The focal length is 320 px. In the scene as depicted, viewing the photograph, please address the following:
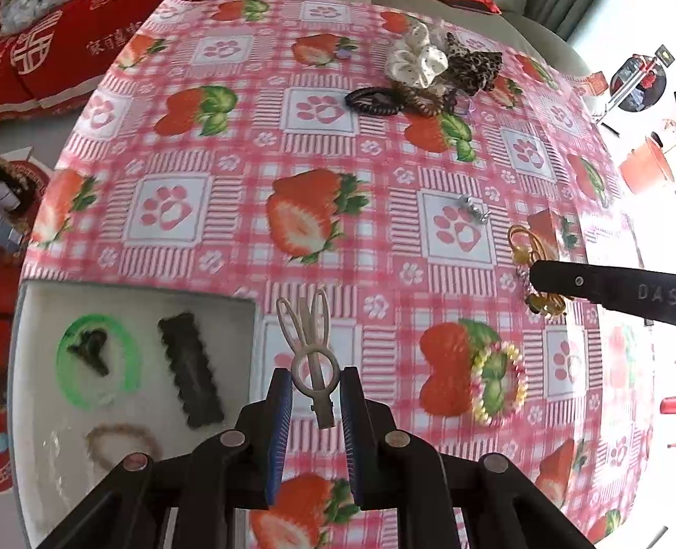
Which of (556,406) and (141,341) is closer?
(141,341)

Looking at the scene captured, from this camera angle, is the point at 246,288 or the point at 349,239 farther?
the point at 349,239

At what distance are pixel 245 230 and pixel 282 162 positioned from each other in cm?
7.2

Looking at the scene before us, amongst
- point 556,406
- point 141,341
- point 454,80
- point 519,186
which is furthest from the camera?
point 454,80

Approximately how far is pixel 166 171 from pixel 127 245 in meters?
0.077

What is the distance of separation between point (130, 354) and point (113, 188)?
0.527 feet

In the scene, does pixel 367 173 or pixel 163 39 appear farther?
pixel 163 39

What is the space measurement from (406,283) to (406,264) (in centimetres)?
1.6

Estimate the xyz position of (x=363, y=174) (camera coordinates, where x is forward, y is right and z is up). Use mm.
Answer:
(275, 23, 89)

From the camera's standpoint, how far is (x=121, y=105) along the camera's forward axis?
26.9 cm

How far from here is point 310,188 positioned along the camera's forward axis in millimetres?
264

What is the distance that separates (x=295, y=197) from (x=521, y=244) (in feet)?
0.724

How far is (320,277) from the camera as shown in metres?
0.242

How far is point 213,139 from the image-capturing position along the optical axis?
0.879 feet

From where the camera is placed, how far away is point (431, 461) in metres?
0.063

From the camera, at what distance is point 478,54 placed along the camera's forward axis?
0.321m

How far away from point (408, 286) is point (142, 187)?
249 millimetres

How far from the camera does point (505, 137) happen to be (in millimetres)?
329

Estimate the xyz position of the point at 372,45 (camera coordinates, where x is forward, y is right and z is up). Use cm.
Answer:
(34.8, 5.1, 30.6)

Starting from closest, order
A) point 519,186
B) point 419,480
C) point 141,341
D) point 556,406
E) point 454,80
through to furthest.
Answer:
point 419,480 → point 141,341 → point 556,406 → point 519,186 → point 454,80

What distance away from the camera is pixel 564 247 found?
0.956 feet

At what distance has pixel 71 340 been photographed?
180 mm

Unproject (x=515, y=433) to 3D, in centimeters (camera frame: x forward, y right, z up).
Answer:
(22.5, 15.9, -13.6)
